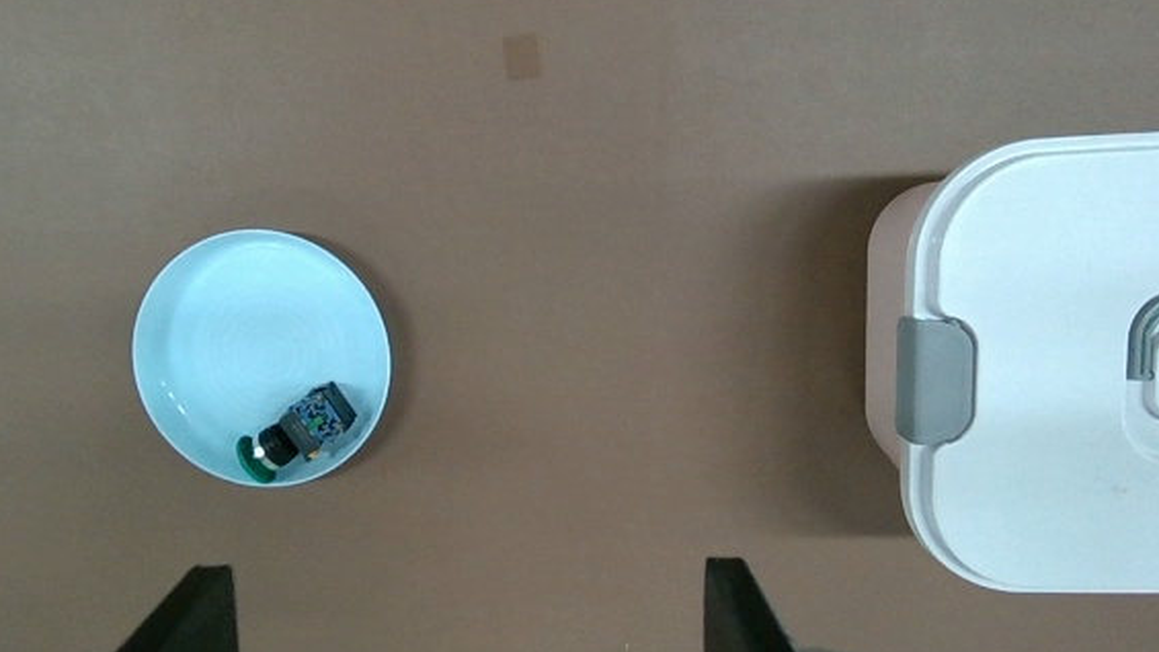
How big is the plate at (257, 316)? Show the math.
Physical size ≈ 18.4 cm
Edge pixels: (168, 264), (353, 450)
Size in the image = √((353 - 168)² + (450 - 264)²) = 262 px
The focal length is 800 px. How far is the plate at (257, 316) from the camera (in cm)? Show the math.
Depth = focal length · physical size / size in the image = 800 · 18.4 / 262 = 56.2 cm
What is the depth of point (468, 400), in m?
0.57
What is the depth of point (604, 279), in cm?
55.7
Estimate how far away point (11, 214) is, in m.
0.57
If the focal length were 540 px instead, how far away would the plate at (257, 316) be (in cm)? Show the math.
Depth = focal length · physical size / size in the image = 540 · 18.4 / 262 = 37.9 cm
